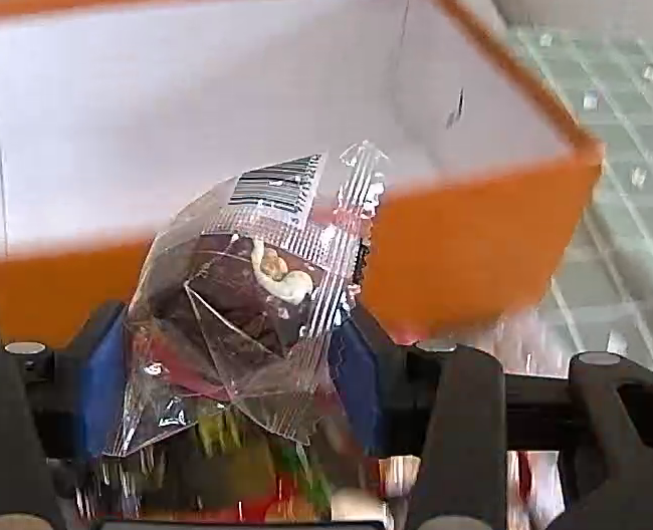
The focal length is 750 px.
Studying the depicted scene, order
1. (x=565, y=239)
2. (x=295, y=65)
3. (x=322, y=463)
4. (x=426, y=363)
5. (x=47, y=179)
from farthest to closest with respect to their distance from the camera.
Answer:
(x=295, y=65), (x=47, y=179), (x=565, y=239), (x=322, y=463), (x=426, y=363)

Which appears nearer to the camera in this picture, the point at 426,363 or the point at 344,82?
the point at 426,363

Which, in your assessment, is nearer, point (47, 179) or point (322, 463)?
point (322, 463)

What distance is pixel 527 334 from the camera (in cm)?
41.4

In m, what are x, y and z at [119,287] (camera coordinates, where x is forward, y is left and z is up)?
(0.282, 0.079, -0.010)

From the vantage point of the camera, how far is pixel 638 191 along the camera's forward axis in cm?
52.2

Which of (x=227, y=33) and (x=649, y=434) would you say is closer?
(x=649, y=434)

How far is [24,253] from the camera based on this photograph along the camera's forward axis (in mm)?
256

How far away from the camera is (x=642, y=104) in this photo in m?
0.61

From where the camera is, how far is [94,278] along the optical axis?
27.5cm

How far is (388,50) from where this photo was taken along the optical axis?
0.52m

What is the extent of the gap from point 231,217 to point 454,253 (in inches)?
8.88

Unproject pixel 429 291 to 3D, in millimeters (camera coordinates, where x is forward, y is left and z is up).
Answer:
(368, -51, -14)

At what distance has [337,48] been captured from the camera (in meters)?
0.50

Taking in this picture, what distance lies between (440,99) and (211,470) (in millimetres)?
297

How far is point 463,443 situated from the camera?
0.273 feet

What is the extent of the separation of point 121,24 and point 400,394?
380mm

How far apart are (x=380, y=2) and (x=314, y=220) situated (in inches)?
15.05

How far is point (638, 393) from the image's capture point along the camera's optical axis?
0.10 meters

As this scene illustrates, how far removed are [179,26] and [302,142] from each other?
4.62 inches

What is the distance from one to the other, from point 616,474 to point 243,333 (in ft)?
0.26

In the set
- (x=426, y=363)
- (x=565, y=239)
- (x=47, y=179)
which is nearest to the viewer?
(x=426, y=363)

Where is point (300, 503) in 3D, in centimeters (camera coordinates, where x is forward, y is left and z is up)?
(29.8, 0.9, -9.9)
